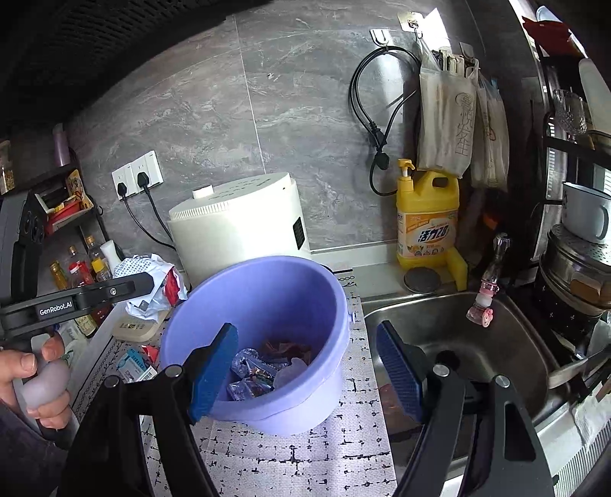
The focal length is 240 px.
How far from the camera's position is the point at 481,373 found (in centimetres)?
36.2

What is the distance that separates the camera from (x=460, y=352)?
0.417 m

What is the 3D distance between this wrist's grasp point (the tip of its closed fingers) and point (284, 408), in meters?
0.070

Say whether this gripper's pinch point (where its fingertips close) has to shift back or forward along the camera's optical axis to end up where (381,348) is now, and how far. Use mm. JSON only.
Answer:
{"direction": "back", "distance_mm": 22}

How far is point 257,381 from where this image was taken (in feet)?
0.856

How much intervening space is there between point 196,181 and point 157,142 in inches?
6.08

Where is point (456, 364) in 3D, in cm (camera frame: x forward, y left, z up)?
(39.0, -32.1, -21.7)

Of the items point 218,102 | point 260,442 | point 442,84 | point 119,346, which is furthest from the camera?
point 119,346

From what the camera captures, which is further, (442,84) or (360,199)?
(360,199)

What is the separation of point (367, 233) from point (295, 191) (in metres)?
0.238

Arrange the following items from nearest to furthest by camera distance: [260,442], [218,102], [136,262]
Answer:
[136,262] < [260,442] < [218,102]

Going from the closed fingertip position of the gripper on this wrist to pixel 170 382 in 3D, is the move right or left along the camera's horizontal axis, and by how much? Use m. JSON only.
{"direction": "left", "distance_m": 0.050}

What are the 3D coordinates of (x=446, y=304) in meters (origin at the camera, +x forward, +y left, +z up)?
(0.420, -0.293, -0.088)

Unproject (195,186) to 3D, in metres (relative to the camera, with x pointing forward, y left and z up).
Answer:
(0.490, 0.259, 0.178)

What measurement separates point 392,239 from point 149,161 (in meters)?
0.630

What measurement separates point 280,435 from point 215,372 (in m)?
0.238

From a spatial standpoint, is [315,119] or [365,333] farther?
[315,119]

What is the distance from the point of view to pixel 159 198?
1.650 ft

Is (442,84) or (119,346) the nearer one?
(442,84)

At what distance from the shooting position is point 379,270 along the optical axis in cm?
53.2

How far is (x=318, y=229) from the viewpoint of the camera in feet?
1.767

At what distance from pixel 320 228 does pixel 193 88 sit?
1.489 ft

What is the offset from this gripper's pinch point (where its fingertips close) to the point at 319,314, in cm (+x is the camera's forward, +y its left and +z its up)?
(15.2, -1.6, -2.7)

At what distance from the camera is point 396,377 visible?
8.6 centimetres

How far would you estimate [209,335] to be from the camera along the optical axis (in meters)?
0.277

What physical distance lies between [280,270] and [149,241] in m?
0.504

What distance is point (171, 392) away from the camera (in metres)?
0.063
